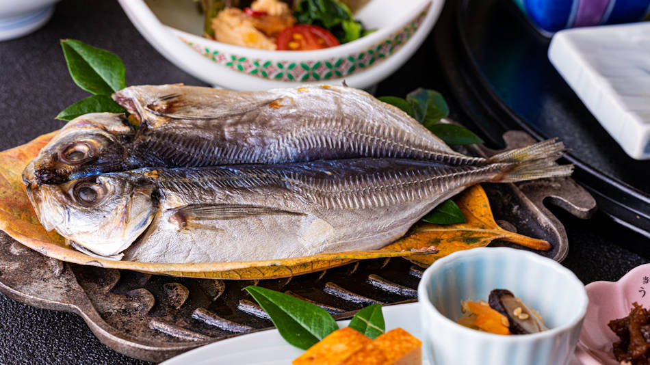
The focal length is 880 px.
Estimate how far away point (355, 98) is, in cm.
43.0
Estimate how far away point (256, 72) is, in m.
0.51
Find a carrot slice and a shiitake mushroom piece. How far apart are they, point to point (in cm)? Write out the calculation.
Carrot slice: at (488, 318), depth ≈ 31.9 cm
Shiitake mushroom piece: at (514, 314), depth ≈ 31.5 cm
Difference in the image plane ≈ 0.9 cm
Depth difference = 31.9 - 31.5 = 0.4 cm
Distance = √(difference in the image plane² + depth difference²) = √(0.9² + 0.4²) = 1.0 cm
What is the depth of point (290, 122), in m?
0.41
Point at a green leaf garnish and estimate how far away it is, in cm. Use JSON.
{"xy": [294, 317], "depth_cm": 35.7}
